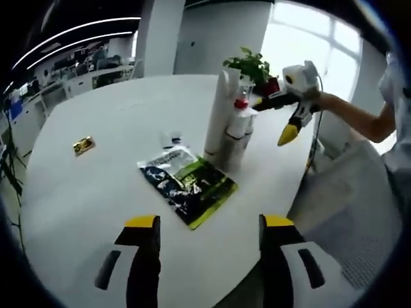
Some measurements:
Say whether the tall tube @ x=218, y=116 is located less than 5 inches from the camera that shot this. no
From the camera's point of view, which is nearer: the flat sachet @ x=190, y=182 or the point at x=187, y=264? the point at x=187, y=264
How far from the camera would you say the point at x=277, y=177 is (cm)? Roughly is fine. roughly 28 centimeters
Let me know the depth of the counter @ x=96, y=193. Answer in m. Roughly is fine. roughly 0.17 meters
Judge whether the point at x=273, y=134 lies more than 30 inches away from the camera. no
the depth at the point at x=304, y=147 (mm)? roughly 432 millimeters
